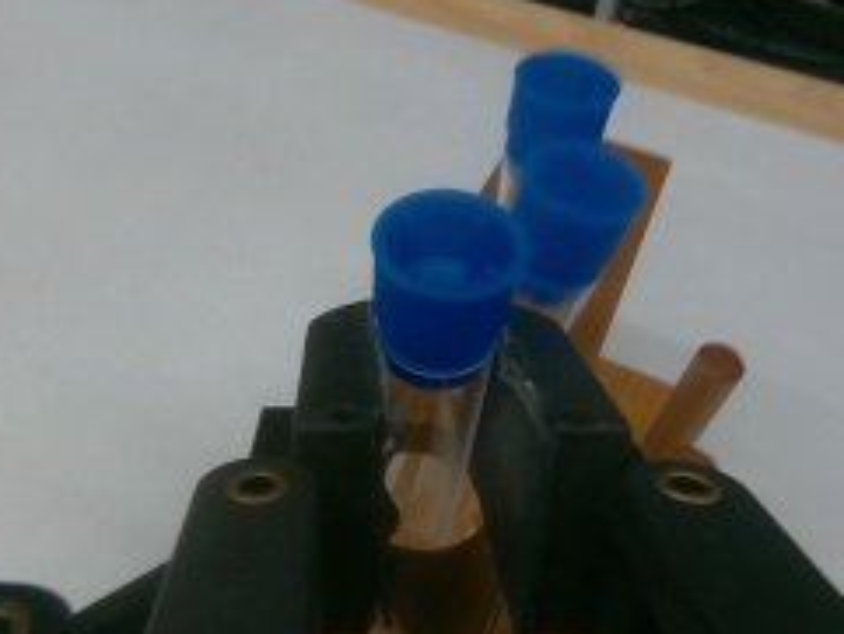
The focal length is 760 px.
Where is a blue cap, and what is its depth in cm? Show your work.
Position in the image: (579, 201)
Edge pixels: (579, 141), (579, 292)
Size in the image = 292 - 141 = 151 px
Physical size ~ 1.7 cm
Depth = focal length * physical size / size in the image = 760 * 1.7 / 151 = 8.6 cm
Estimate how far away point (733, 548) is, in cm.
6.1
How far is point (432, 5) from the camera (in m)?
0.45
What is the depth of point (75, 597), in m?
0.19
